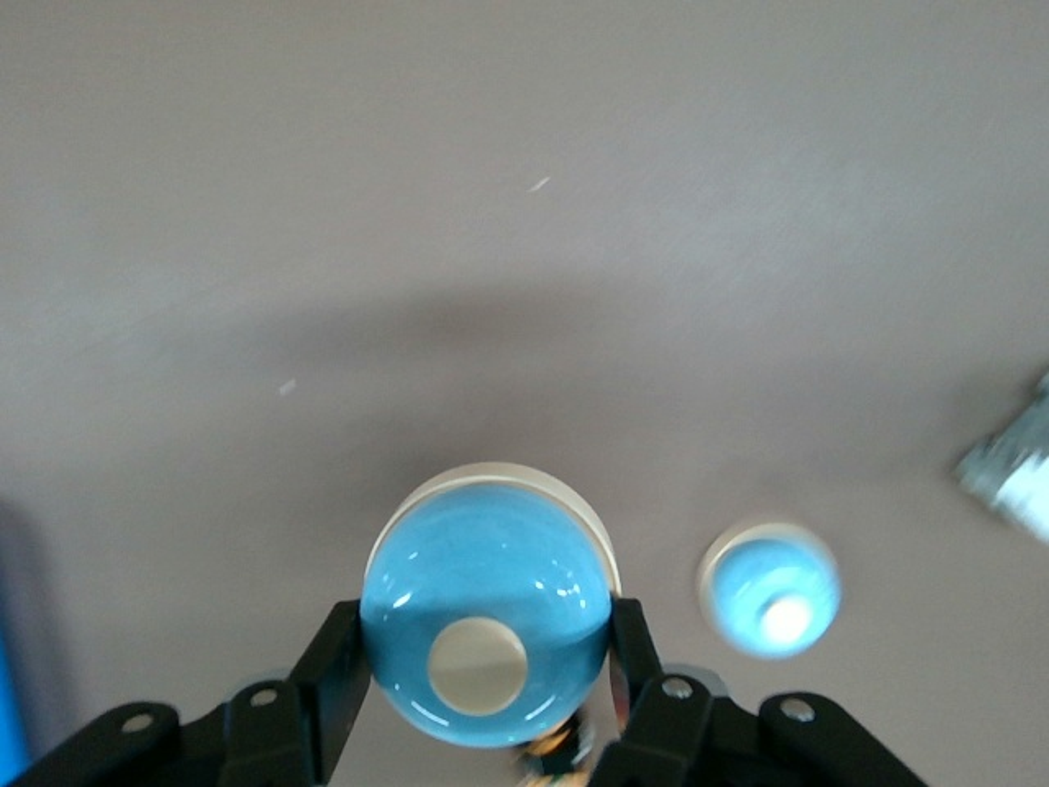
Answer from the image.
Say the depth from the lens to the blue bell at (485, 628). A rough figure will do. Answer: Approx. 0.12 metres.
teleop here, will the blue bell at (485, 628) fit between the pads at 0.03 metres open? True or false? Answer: False.
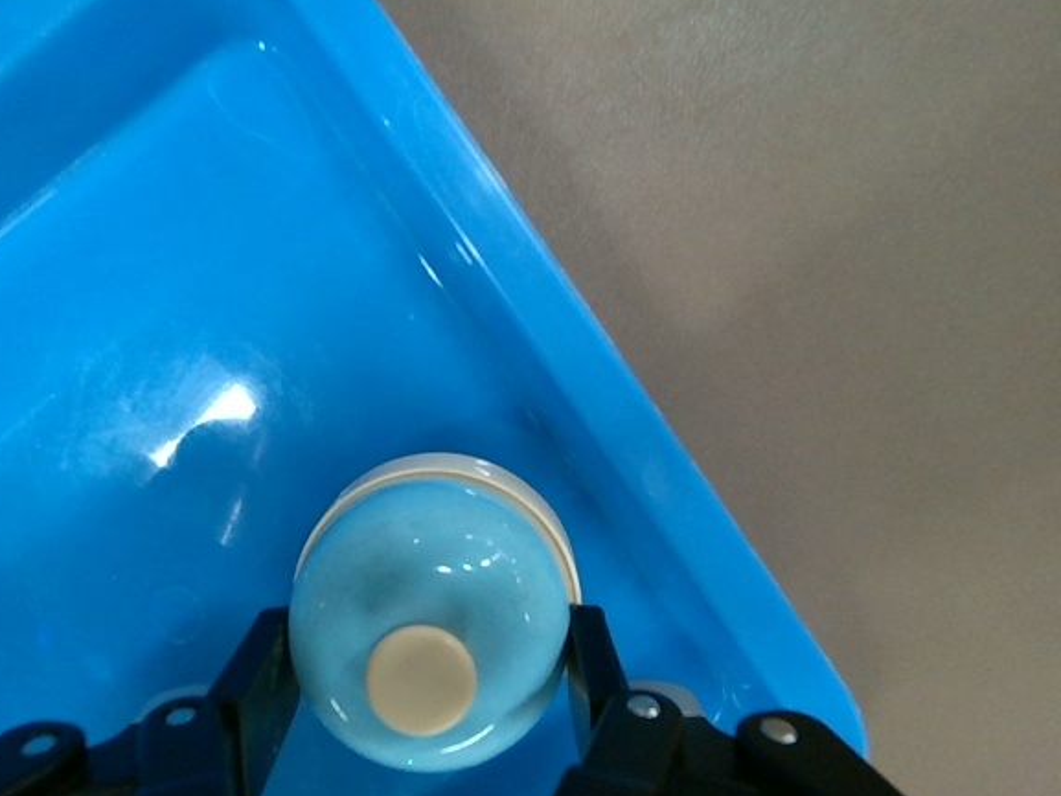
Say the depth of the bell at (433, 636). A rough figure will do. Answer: Approx. 0.12 metres.
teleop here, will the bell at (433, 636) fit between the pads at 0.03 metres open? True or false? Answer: False.
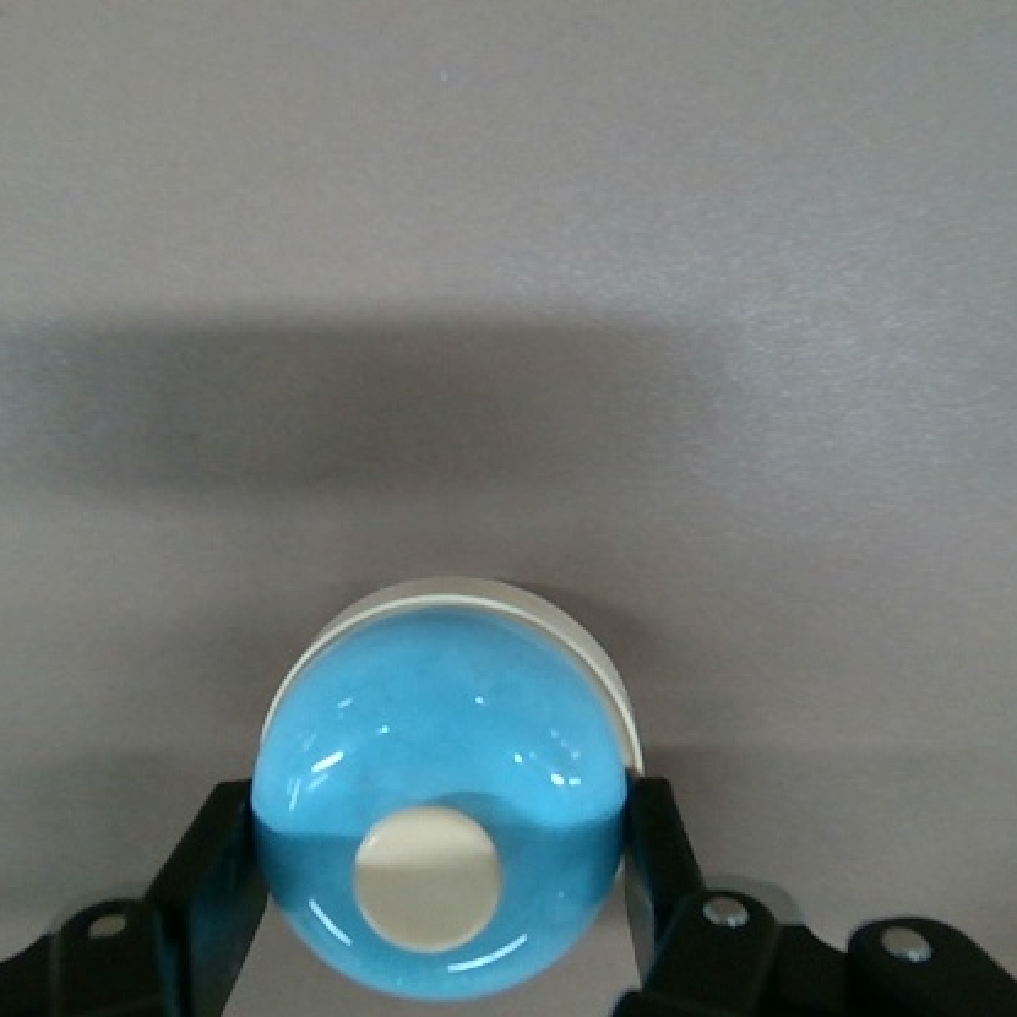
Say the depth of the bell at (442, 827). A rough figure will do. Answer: Approx. 0.12 metres.
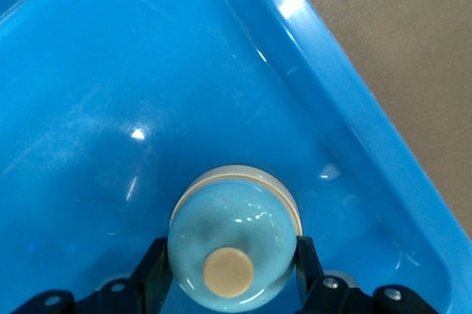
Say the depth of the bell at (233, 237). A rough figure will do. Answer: Approx. 0.13 metres.
